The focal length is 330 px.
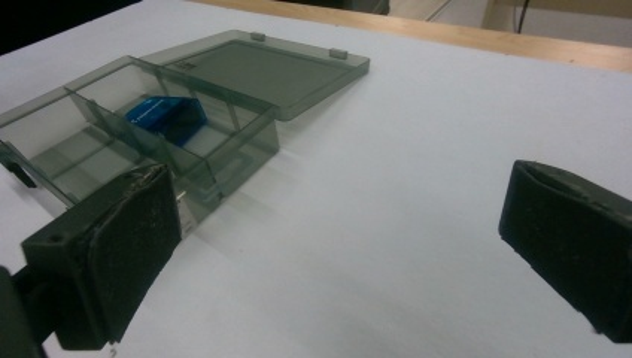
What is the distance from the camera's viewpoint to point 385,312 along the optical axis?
0.160 meters

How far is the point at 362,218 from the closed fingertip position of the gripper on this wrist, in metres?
0.094

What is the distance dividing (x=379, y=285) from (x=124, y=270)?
134mm

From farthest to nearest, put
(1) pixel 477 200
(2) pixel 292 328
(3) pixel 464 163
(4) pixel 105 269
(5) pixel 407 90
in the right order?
1. (5) pixel 407 90
2. (3) pixel 464 163
3. (1) pixel 477 200
4. (2) pixel 292 328
5. (4) pixel 105 269

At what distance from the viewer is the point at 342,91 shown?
0.309 m

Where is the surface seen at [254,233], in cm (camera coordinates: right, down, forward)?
(-3.8, 3.4, 20.4)

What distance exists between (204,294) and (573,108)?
29.4 centimetres

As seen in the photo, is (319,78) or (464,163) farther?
(319,78)

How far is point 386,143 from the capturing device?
249 millimetres

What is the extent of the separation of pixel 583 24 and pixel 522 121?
5.482 feet

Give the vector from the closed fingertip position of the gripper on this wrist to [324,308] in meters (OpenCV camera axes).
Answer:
(-0.004, 0.060, 0.053)

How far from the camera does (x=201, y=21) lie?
20.00 inches

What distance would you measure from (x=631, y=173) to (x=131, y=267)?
0.267 m

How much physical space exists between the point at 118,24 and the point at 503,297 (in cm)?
66.4

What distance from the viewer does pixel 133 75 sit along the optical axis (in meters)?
0.327

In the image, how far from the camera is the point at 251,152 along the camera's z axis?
229 millimetres

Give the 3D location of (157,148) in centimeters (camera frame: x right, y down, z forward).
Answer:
(-11.7, -2.2, 23.8)

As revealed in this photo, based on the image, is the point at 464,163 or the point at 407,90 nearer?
the point at 464,163

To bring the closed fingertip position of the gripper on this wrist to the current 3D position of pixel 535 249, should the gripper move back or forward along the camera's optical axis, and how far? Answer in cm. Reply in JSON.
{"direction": "back", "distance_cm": 3.6}

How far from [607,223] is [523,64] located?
0.302 m

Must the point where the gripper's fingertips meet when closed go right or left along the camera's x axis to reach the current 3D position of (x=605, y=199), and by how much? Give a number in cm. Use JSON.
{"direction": "right", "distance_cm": 4.9}

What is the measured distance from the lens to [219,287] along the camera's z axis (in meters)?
0.181

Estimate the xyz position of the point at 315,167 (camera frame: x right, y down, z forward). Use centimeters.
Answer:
(0.0, -0.8, 24.0)

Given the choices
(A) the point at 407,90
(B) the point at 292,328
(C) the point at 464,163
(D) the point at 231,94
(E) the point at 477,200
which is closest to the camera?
(B) the point at 292,328

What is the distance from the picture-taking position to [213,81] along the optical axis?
0.329 m

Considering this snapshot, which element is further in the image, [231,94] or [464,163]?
[231,94]

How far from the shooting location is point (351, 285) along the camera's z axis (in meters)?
0.172
